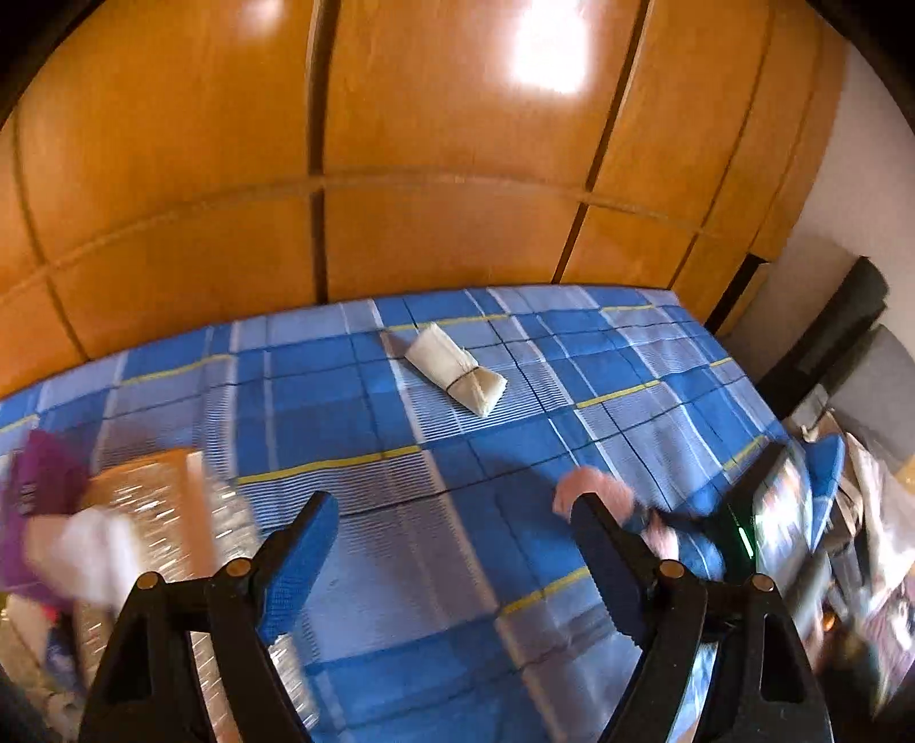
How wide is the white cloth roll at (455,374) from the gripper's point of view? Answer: 4.8 cm
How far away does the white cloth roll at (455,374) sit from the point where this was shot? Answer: 35.1 cm
